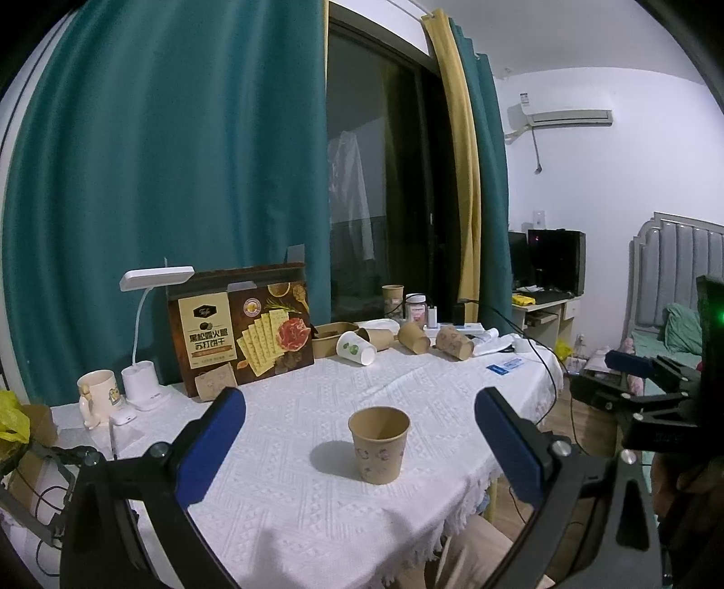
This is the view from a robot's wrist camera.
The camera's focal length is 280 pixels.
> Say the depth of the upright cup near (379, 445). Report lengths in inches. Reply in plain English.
The camera is separated from the upright cup near (379, 445) by 10.9 inches.
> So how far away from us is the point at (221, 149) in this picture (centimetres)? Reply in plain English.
The point at (221, 149) sits 55.5 centimetres from the camera.
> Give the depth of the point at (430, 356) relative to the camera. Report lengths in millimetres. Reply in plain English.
The point at (430, 356) appears at a camera distance of 701 millimetres.
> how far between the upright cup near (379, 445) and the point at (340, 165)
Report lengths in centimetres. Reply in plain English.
The segment joining the upright cup near (379, 445) and the point at (340, 165) has a length of 169.6 centimetres.
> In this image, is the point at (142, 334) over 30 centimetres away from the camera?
yes
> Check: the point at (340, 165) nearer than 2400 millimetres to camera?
yes
